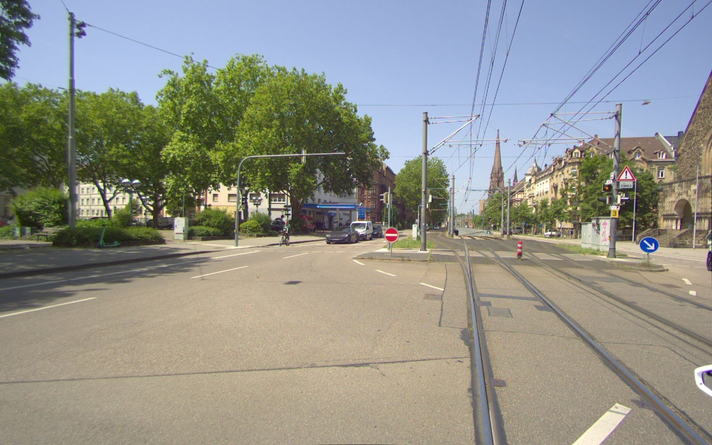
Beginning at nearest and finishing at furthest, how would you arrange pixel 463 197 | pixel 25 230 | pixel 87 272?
pixel 87 272 < pixel 25 230 < pixel 463 197

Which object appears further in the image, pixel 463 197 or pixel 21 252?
pixel 463 197

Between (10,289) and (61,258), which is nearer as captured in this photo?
(10,289)

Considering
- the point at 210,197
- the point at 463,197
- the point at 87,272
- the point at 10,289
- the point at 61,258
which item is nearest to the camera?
the point at 10,289

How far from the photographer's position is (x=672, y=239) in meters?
36.3

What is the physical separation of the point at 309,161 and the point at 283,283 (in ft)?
117

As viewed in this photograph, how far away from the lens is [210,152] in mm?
45650

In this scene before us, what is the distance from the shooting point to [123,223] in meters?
21.5

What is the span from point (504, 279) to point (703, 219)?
39695 millimetres

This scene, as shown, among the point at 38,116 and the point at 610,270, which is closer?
the point at 610,270

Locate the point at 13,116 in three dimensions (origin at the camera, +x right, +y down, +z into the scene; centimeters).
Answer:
(-3759, -1139, 3978)

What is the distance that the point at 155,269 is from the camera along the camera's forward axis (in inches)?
493

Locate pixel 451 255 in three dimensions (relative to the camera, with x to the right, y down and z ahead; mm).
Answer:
(4369, 1372, 17163)

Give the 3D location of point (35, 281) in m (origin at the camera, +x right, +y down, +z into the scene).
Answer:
(-8.76, 1.47, 9.90)

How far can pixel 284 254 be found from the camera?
1816 cm

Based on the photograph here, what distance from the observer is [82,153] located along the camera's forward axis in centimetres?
5614

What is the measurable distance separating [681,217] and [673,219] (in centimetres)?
170

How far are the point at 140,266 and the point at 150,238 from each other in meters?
9.47

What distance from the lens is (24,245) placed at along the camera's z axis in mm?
19127

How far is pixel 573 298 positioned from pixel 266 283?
7047 millimetres

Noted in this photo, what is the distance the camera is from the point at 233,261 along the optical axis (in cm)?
1470

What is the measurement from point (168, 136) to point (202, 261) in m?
44.6

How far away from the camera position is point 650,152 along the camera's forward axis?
79.7 metres
